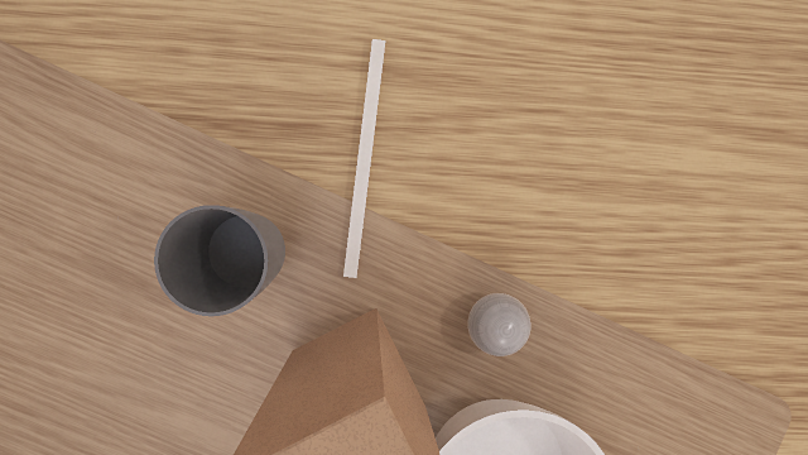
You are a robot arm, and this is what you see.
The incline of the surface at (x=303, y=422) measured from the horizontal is 90°.
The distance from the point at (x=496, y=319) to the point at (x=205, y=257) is 187 mm.
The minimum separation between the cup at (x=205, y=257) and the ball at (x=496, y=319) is 123 mm.
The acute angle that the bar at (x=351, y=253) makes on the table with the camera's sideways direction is 83°.
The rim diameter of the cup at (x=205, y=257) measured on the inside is 53 mm.
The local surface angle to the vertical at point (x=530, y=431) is 90°.
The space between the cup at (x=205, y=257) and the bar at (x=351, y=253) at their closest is 39 mm.
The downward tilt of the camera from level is 86°.
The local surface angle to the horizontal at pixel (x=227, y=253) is 0°.
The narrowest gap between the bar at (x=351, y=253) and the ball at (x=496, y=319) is 77 mm.
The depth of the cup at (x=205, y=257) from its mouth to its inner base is 75 mm.
